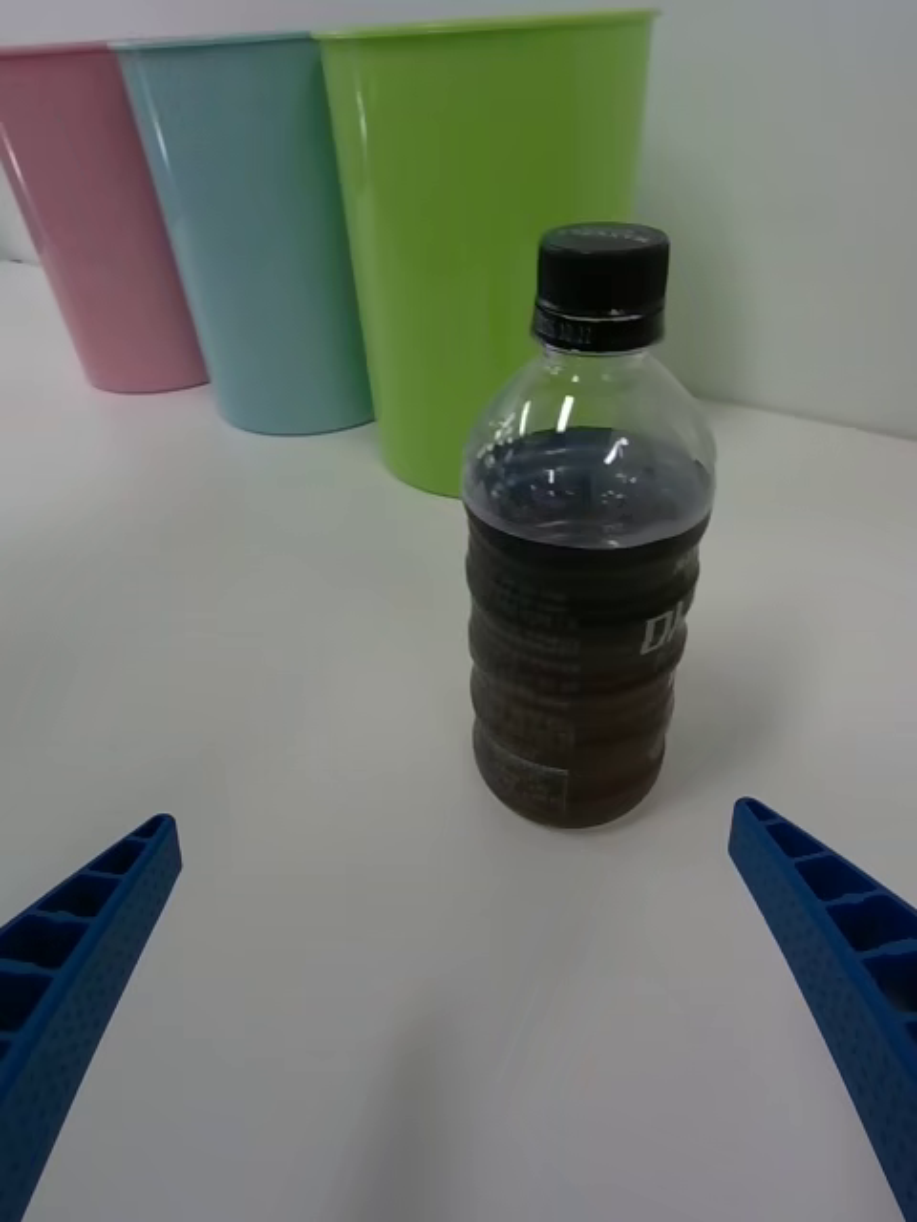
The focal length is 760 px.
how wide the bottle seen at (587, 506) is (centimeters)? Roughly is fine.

Around 6 cm across.

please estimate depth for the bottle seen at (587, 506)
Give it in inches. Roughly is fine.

7 in.

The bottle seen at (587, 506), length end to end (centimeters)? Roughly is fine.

around 18 cm

